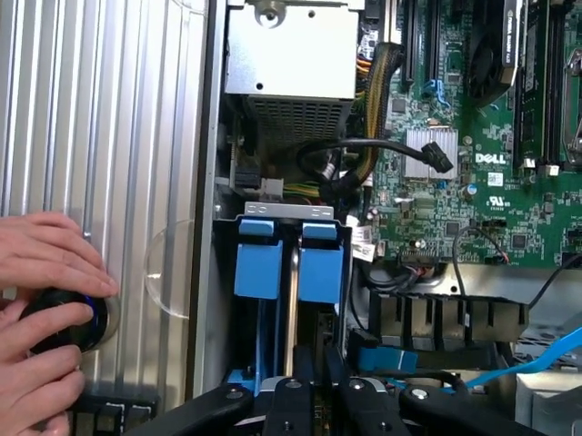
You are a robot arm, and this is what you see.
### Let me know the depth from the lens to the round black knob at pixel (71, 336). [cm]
29.2 centimetres

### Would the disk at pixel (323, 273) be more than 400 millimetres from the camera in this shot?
nope

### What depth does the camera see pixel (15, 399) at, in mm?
238 millimetres

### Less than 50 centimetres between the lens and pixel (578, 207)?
yep

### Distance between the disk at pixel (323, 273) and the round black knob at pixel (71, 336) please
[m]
0.237 metres

